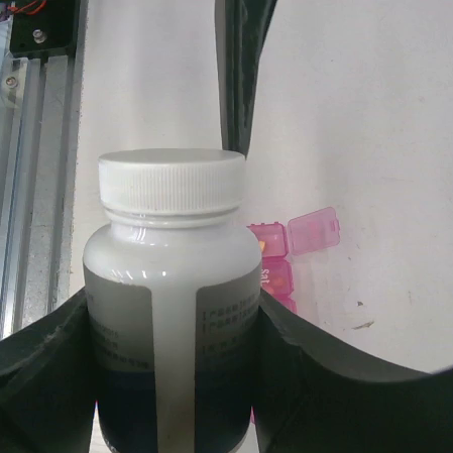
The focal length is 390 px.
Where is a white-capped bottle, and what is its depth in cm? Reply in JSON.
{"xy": [174, 332], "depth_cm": 9.4}
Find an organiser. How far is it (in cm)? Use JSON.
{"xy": [272, 257], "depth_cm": 29.1}
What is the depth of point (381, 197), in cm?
31.3
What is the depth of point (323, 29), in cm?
36.3
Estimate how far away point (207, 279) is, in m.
0.092
